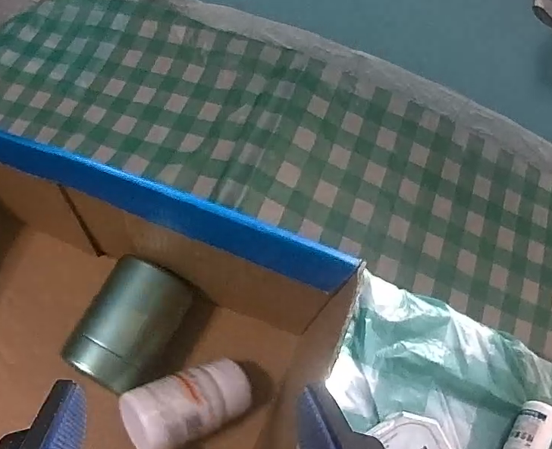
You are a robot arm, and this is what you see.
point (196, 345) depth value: 9.5 inches.
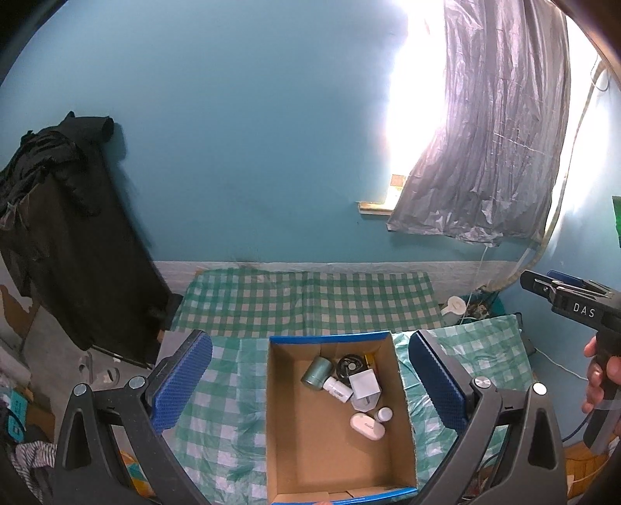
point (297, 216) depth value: 35.4 inches.
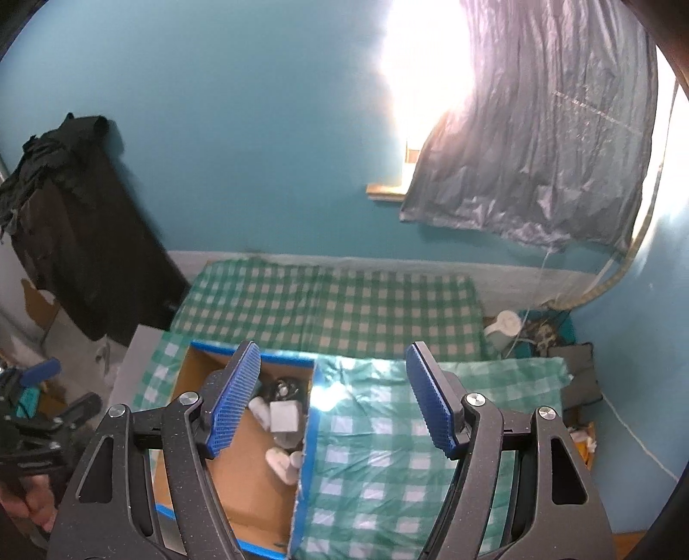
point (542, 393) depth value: 14.0 inches.
